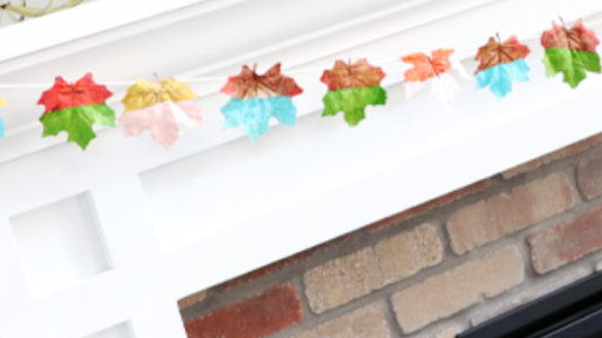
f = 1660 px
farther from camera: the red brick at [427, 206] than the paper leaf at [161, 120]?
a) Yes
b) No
a
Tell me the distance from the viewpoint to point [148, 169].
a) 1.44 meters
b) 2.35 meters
b
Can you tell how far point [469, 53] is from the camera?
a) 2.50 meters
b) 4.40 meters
a
